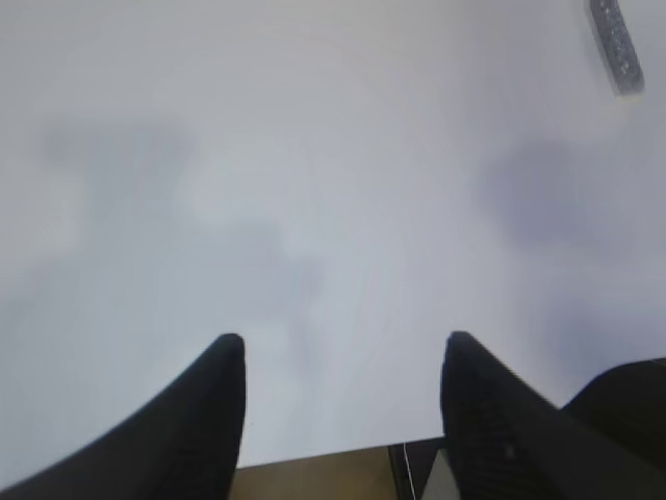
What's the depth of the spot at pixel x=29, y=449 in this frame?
0.318m
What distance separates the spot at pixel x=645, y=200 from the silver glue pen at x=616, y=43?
0.099m
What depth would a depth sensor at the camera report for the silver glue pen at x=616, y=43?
0.320m
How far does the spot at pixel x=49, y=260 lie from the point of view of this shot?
0.336m
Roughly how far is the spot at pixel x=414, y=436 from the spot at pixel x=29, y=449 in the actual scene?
0.236m
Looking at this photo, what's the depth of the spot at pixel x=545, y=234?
0.318m
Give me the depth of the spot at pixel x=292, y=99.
0.339m
